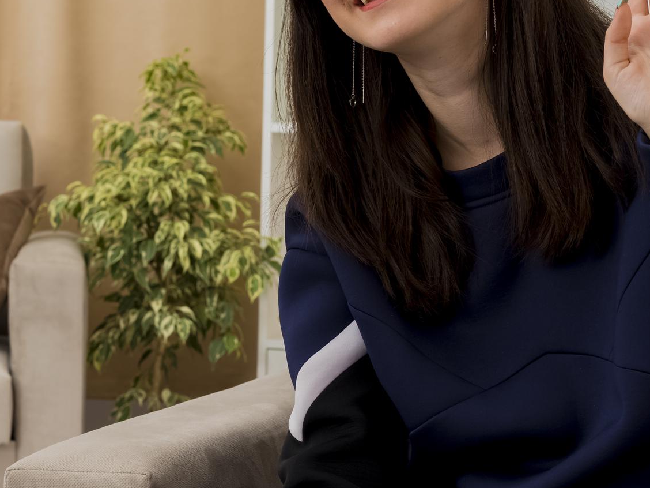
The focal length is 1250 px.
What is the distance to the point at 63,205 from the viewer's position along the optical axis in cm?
316

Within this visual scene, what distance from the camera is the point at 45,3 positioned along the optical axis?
3.53 metres

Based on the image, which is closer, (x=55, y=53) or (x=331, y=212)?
(x=331, y=212)

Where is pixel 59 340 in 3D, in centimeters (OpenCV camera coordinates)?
(-54, 19, 253)

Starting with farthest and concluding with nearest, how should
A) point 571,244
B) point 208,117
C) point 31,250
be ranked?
1. point 208,117
2. point 31,250
3. point 571,244

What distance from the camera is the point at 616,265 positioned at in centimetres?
106

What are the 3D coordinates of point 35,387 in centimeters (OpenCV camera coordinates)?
(-58, 29, 251)

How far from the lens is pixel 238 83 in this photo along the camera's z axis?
138 inches

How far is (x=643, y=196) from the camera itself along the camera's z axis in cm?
104

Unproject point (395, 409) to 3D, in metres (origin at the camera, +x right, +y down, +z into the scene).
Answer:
(0.07, 0.16, 1.19)

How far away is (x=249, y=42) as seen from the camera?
3.51 metres

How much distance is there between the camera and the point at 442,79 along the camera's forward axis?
46.6 inches

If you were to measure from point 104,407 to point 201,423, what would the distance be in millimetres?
2434

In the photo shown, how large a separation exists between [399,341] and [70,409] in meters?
1.51

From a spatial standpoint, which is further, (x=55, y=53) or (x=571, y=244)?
(x=55, y=53)

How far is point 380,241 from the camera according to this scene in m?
1.16

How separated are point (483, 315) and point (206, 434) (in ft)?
1.02

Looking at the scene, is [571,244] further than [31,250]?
No

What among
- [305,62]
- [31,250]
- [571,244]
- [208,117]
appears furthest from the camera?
[208,117]

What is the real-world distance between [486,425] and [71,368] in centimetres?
158

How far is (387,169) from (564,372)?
0.87ft

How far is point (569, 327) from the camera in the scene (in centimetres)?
107

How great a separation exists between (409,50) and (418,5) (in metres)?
0.05
